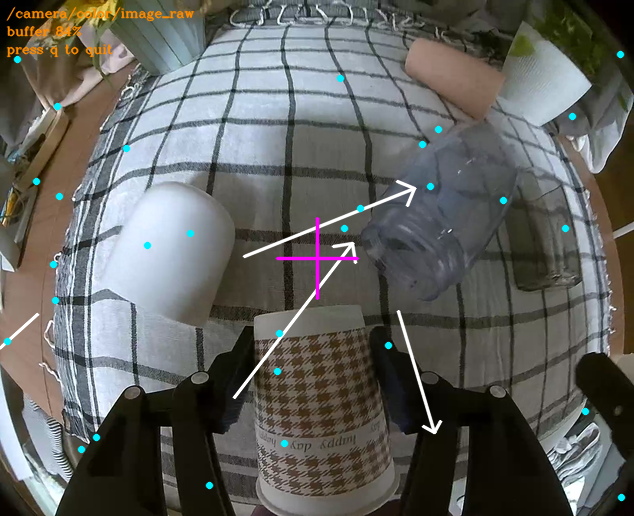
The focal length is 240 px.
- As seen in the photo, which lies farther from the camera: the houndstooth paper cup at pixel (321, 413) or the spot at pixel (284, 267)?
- The spot at pixel (284, 267) is further away.
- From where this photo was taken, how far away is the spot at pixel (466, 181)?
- 10.3 cm or so.
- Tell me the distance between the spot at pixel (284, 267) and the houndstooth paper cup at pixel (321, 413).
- 9.5 cm
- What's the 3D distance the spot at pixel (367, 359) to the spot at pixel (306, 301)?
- 6.3 cm or so.
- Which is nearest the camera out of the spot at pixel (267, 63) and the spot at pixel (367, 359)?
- Closer: the spot at pixel (367, 359)
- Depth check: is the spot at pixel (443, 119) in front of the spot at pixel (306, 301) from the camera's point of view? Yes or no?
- No.
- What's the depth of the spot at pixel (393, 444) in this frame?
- Estimated at 12.7 cm.
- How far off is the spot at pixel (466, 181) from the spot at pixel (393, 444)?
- Estimated: 16.8 cm.
